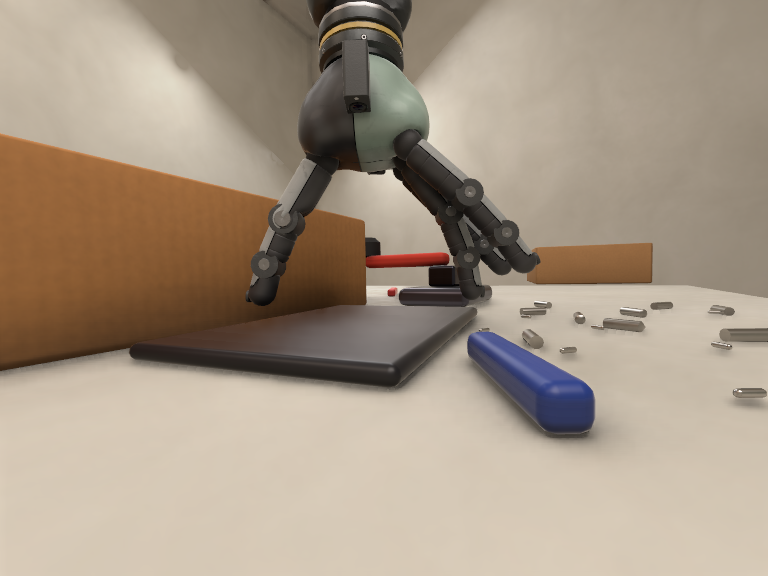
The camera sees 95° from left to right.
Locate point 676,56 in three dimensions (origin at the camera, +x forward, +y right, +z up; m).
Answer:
(1.752, 1.457, 1.153)

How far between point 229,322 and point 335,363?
0.183 metres

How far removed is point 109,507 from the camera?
2.76 inches

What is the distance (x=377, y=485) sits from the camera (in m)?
0.075

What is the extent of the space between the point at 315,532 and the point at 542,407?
6.5 centimetres

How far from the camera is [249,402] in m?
0.127

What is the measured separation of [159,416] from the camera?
0.116 meters

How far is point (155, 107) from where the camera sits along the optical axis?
185.9 centimetres

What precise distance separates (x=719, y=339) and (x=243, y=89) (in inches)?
108.46

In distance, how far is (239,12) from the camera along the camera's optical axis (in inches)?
90.76

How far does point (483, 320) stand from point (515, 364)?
214 millimetres

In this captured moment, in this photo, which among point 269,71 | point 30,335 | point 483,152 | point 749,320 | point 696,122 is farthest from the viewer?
point 269,71

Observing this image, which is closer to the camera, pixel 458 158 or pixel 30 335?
pixel 30 335

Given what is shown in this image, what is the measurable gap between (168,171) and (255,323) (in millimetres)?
2081

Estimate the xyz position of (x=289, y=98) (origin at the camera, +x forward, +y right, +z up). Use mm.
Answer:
(2693, -723, 1450)

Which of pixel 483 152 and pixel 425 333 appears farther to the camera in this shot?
pixel 483 152

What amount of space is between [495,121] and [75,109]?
2.180 m

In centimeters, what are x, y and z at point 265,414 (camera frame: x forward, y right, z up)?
(11.5, -3.9, -4.2)

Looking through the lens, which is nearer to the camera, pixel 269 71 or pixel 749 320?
pixel 749 320

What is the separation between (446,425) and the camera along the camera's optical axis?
104mm

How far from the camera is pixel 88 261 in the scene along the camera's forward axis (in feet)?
0.681

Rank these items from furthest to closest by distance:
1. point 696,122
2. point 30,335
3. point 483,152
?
1. point 483,152
2. point 696,122
3. point 30,335

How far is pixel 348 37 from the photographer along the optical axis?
221 mm
